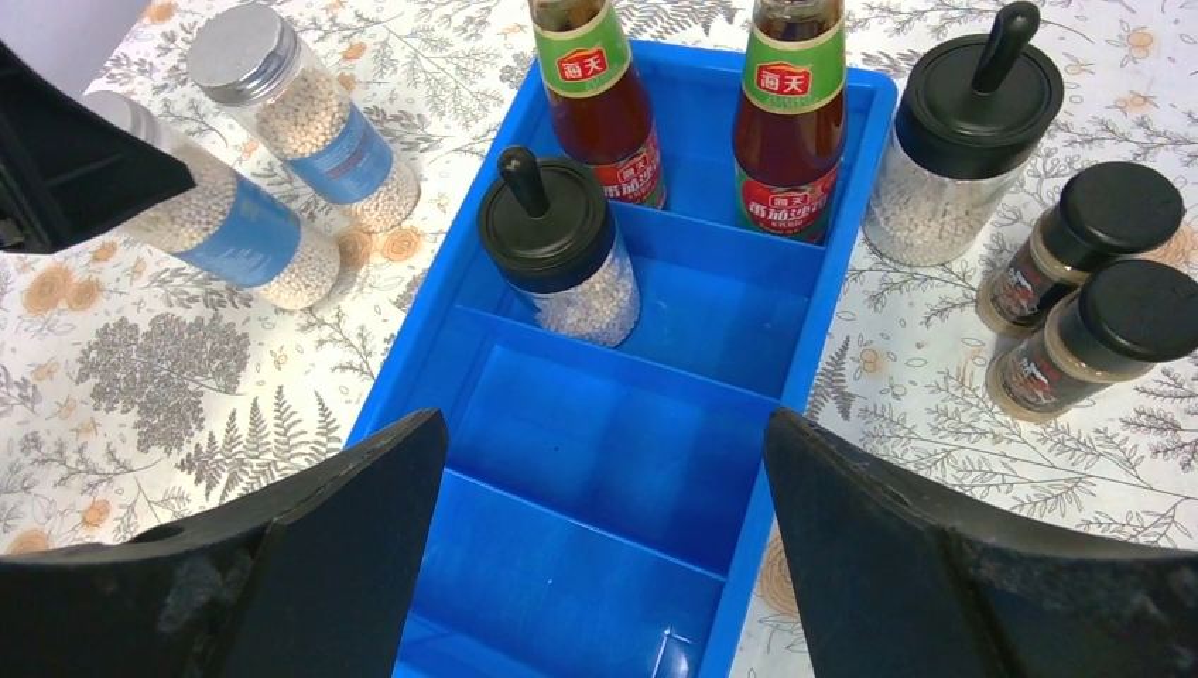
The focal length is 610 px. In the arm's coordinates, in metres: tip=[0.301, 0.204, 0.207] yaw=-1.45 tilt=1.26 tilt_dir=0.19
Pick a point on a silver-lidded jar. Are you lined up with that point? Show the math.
Silver-lidded jar: at (256, 67)
Spot straight below the gripper: (686, 512)
Error right in the image ≈ -0.191 m
Error up in the image ≈ 0.208 m
Image right, in the arm's axes = (cos(yaw), sin(yaw)) = (cos(-1.45), sin(-1.45)) = (0.121, -0.993)
Image up, in the arm's axes = (-sin(yaw), cos(yaw)) = (0.993, 0.121)
Move = error right × image right + error up × image up = -0.191 × (0.121, -0.993) + 0.208 × (0.993, 0.121) = (0.183, 0.215) m
Goal = tip + move = (0.301, 0.204) + (0.183, 0.215) = (0.484, 0.419) m
Distance to move = √(0.183² + 0.215²) = 0.282 m
Lined up (within 0.02 m)? 0.282 ≥ 0.02, so no
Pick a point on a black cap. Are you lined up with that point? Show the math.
Black cap: at (983, 95)
Spot straight below the gripper: (686, 512)
Error right in the image ≈ 0.146 m
Error up in the image ≈ 0.158 m
Image right, in the arm's axes = (cos(yaw), sin(yaw)) = (cos(-1.45), sin(-1.45)) = (0.121, -0.993)
Image up, in the arm's axes = (-sin(yaw), cos(yaw)) = (0.993, 0.121)
Move = error right × image right + error up × image up = 0.146 × (0.121, -0.993) + 0.158 × (0.993, 0.121) = (0.175, -0.126) m
Goal = tip + move = (0.301, 0.204) + (0.175, -0.126) = (0.476, 0.078) m
Distance to move = √(0.175² + (-0.126)²) = 0.216 m
Lined up (within 0.02 m)? 0.216 ≥ 0.02, so no
